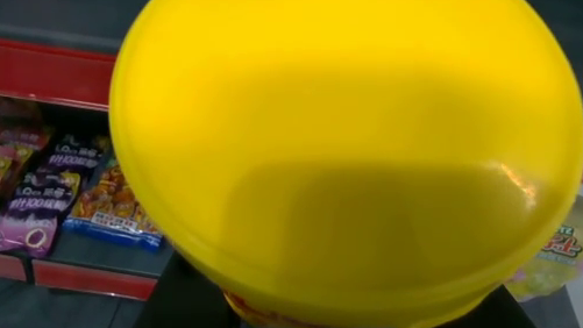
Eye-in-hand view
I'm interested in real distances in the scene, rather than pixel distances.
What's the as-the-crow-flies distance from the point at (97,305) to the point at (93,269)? roughly 40.8 cm
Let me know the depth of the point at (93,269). roughly 58.4 cm
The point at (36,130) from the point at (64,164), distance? roughly 11.3 cm
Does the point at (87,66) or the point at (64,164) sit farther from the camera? the point at (64,164)
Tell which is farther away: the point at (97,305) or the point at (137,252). the point at (97,305)
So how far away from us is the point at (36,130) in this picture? roughly 73.2 cm
